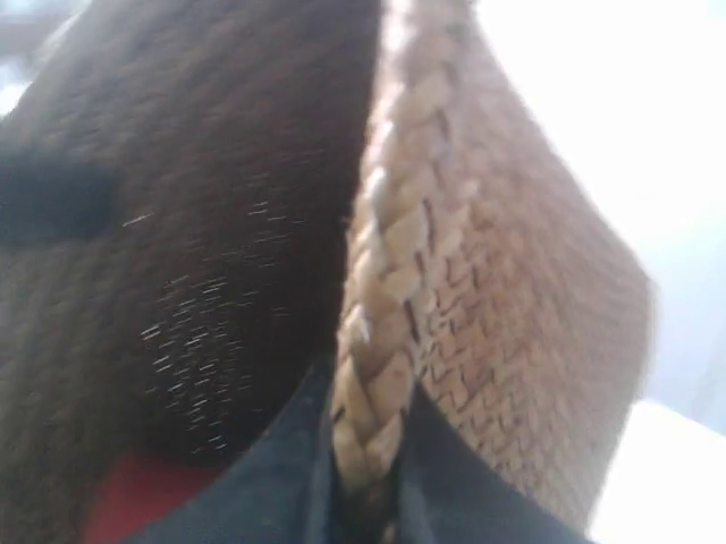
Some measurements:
Who's farther from the camera here, the spot at pixel x=716, y=425 or the spot at pixel x=623, y=499?
1: the spot at pixel x=716, y=425
2: the spot at pixel x=623, y=499
Answer:
1
So how far is the spot at pixel x=716, y=425 from the spot at pixel x=680, y=112?
1: 9.5 inches
2: 34.4 inches
3: 18.1 inches
Answer:
3
Camera-to-spot at pixel x=681, y=96 range?
1: 46.6 inches
2: 65.6 inches
3: 33.1 inches
Answer:
3
How far does the spot at pixel x=695, y=506 lie from the point of view of this shot?
1: 20.4 inches
2: 34.0 inches
3: 56.8 inches
Answer:
1
